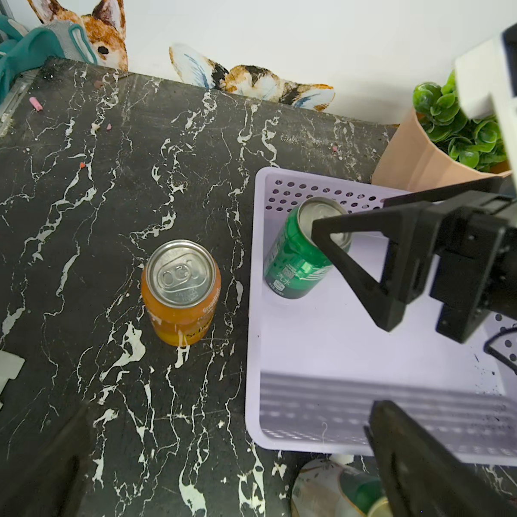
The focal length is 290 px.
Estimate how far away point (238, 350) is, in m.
0.315
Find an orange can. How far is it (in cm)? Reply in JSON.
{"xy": [182, 275], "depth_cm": 22.2}
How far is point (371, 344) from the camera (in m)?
0.340
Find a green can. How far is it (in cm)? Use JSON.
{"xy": [297, 263], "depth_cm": 27.3}
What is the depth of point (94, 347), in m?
0.296
